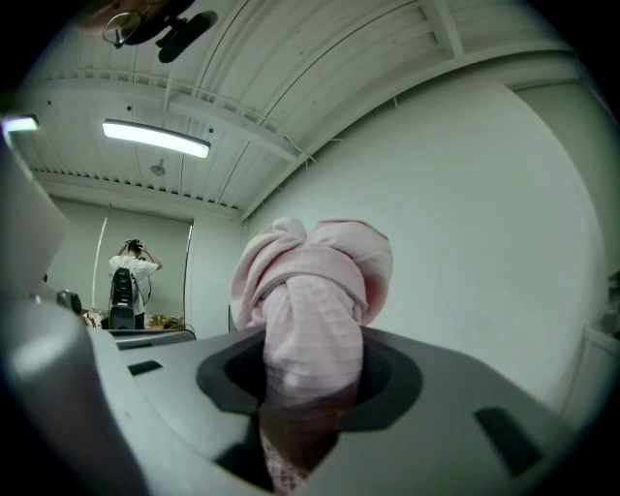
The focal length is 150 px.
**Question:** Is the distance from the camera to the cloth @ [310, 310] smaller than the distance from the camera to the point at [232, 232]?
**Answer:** Yes.

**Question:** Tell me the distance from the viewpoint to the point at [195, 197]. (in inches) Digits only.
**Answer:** 90.6

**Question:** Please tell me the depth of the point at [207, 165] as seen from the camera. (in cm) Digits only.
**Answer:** 168.3

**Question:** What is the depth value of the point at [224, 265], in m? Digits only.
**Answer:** 2.503

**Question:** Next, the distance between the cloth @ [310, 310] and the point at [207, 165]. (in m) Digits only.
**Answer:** 2.489

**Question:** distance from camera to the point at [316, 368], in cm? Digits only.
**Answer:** 6.8

